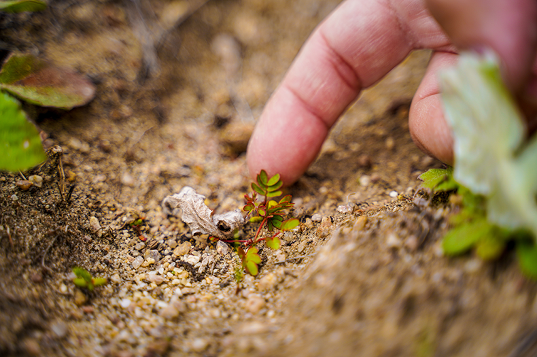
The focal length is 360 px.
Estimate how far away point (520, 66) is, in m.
0.075
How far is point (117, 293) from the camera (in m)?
0.095
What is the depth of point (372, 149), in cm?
13.9
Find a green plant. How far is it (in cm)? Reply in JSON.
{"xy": [266, 219], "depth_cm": 10.9}
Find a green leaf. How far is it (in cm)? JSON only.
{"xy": [465, 236], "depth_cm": 7.4}
